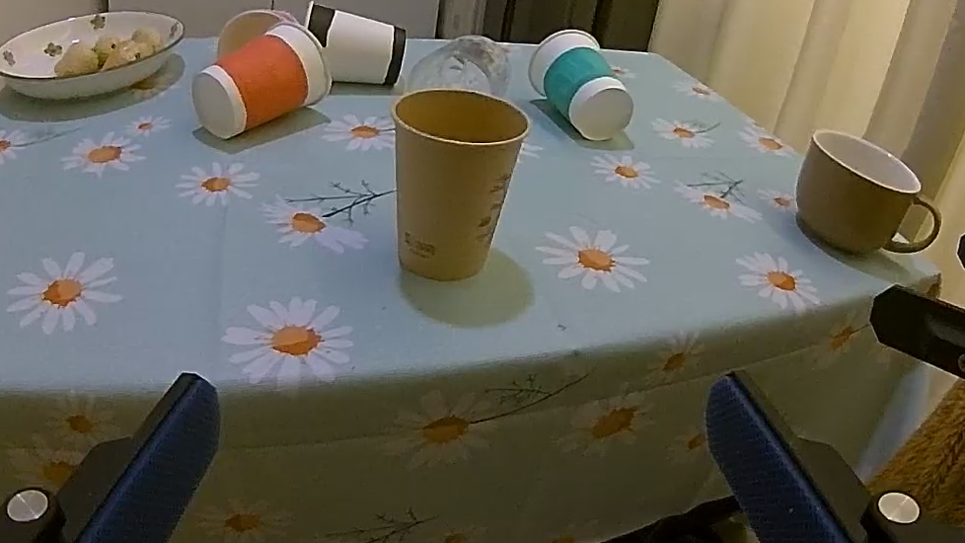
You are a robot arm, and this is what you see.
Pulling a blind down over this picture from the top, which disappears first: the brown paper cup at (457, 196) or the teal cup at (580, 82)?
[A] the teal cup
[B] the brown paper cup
A
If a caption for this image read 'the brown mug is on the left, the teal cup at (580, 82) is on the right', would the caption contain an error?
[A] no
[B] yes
B
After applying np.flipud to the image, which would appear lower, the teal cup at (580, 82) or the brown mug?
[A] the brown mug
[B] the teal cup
B
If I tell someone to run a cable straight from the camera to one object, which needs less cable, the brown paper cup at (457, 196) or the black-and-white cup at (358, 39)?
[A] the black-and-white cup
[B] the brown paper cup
B
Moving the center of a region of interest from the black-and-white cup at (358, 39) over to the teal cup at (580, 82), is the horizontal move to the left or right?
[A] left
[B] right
B
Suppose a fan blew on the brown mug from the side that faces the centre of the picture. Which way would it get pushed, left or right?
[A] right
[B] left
A
